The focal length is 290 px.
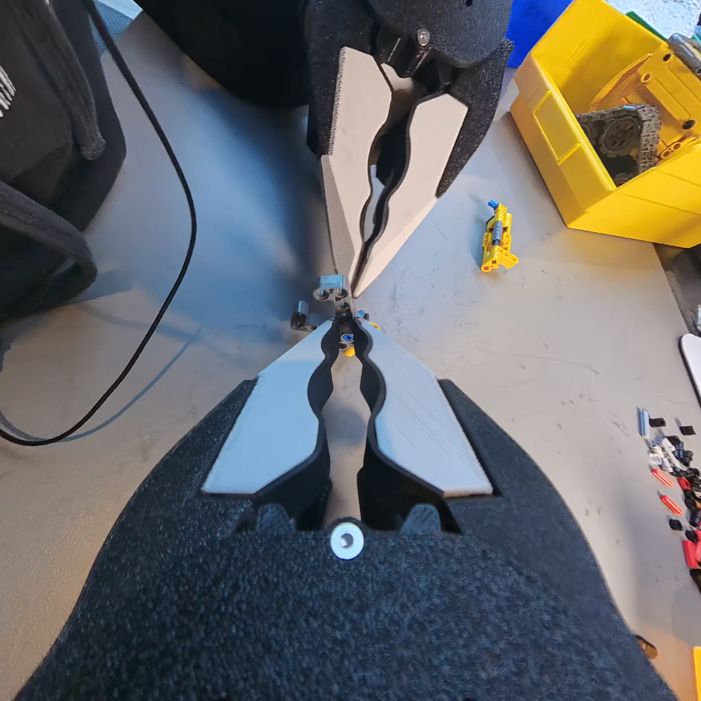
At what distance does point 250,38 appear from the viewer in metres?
0.208

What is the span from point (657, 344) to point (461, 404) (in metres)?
0.348

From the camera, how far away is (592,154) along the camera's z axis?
278mm

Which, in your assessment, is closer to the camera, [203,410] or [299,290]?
[203,410]

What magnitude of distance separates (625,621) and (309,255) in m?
0.287

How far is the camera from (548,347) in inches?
9.29

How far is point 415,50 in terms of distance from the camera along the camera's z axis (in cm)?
12.6

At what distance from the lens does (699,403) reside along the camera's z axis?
0.283 metres

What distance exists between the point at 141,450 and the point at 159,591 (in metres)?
0.095

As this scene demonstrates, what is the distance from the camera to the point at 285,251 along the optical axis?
0.181 metres

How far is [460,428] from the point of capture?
3.07 inches

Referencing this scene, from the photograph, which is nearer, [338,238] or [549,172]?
[338,238]

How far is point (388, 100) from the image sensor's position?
0.130 m

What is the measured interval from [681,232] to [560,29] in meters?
0.272

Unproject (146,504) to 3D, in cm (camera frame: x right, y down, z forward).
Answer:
(-4.2, 3.2, 6.1)

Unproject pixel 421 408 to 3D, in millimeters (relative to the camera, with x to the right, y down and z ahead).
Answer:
(20, 17, 85)

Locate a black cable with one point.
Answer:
(190, 197)

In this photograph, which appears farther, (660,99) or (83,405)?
(660,99)
